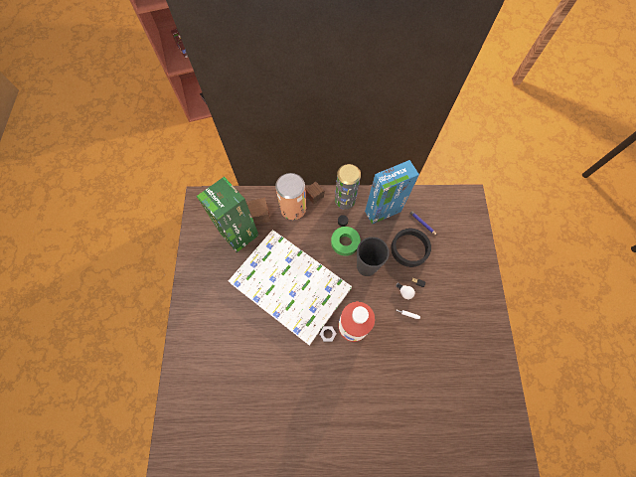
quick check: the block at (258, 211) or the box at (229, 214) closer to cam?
The box.
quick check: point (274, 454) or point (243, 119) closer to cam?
Point (274, 454).
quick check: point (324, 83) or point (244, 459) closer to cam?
Point (244, 459).
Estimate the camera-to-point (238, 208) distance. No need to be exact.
75 centimetres.
